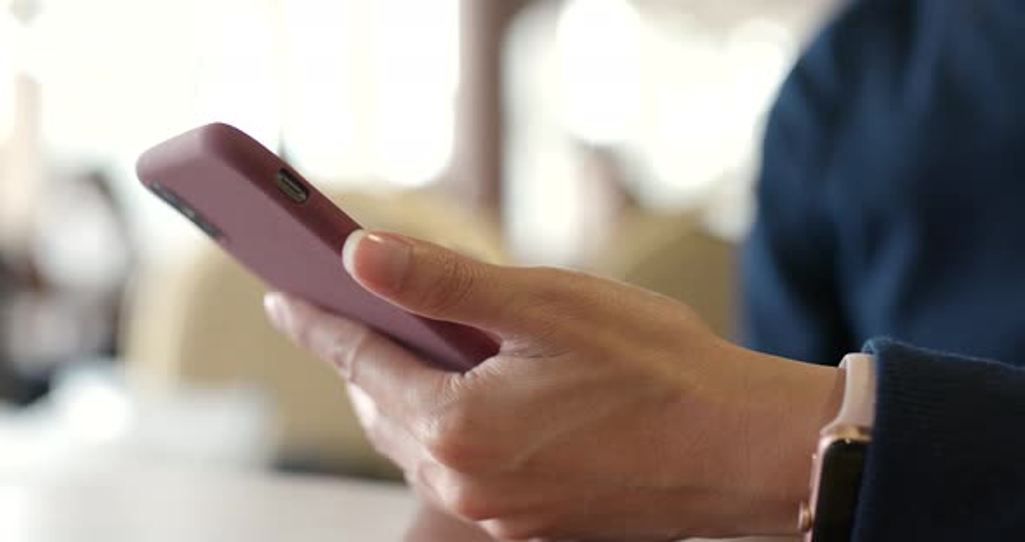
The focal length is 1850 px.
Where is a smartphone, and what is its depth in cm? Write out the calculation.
Pixel: (289, 235)
Edges: (160, 145), (469, 367)
Size in pixels = sqrt((469 - 160)**2 + (367 - 145)**2) = 380 px
Real size ~ 12.5 cm
Distance = focal length * real size / size in pixels = 1850 * 12.5 / 380 = 60.9 cm
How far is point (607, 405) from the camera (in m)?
0.60
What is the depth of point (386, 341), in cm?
64.0
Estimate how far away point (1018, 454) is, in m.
0.60
